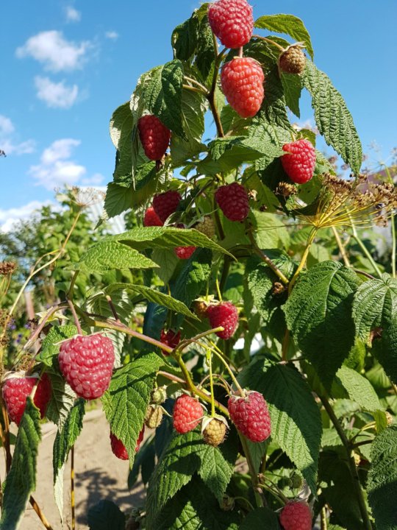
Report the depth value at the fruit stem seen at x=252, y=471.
The depth of the fruit stem seen at x=252, y=471 is 37.2 centimetres.
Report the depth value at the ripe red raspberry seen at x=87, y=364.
The depth of the ripe red raspberry seen at x=87, y=364 is 29.6 centimetres.
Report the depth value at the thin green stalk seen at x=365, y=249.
The depth of the thin green stalk seen at x=365, y=249 is 47.2 centimetres.
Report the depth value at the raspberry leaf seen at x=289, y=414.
The depth of the raspberry leaf seen at x=289, y=414 is 36.6 centimetres.
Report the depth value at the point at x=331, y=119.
The depth of the point at x=331, y=119 is 37.2 centimetres.
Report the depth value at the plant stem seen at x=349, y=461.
The depth of the plant stem seen at x=349, y=461 is 41.8 centimetres.
